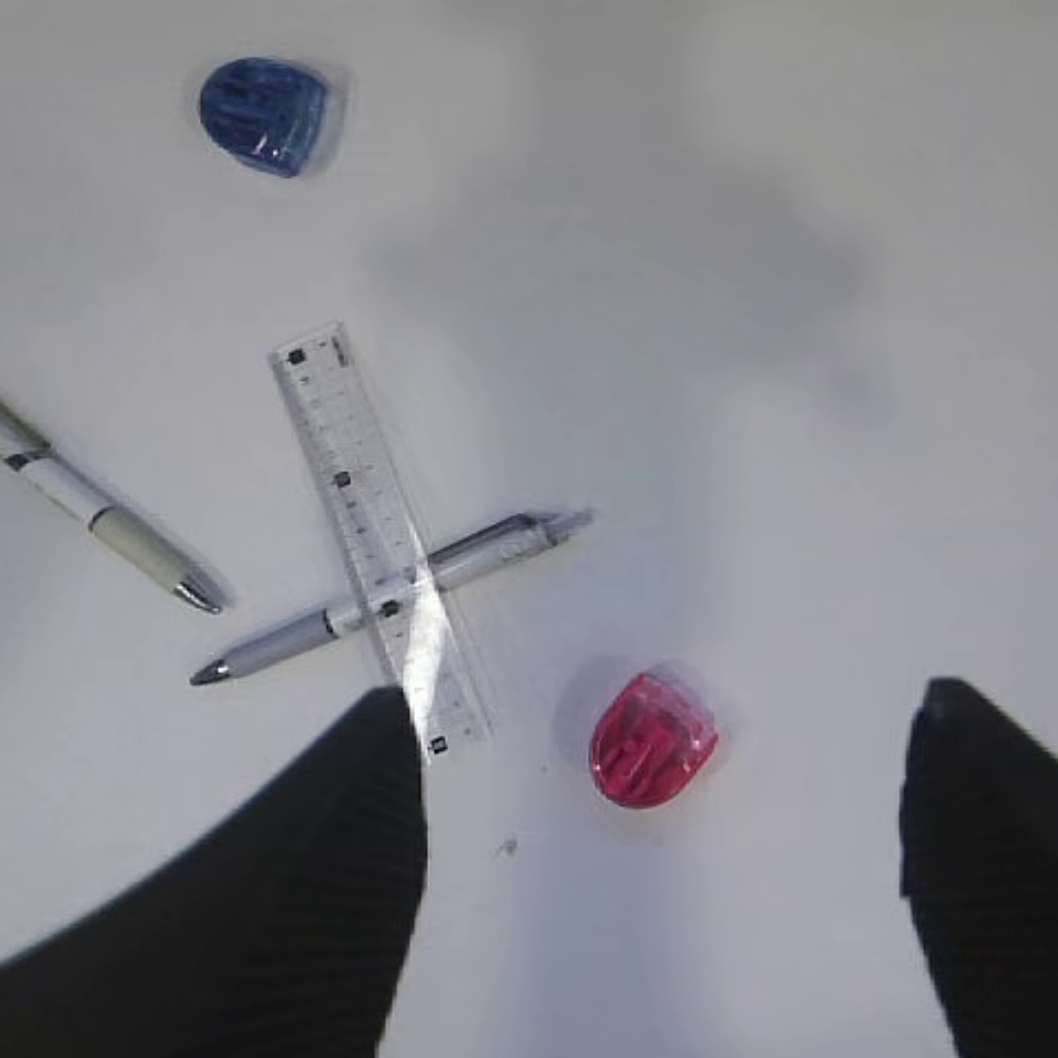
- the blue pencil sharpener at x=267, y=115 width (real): 4 cm
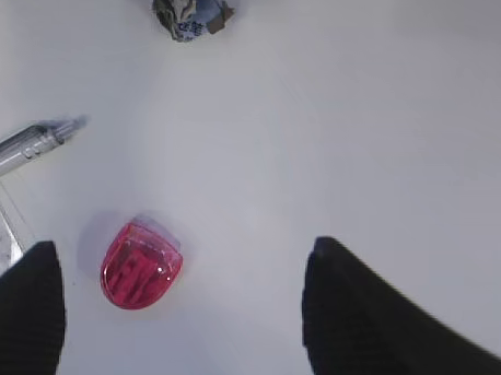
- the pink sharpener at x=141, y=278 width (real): 4 cm
